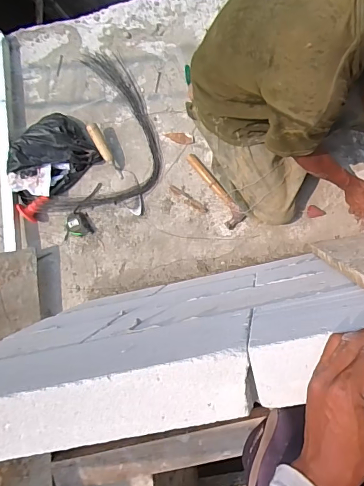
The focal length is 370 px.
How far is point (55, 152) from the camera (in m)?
1.17
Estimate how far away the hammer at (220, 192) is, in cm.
121.4
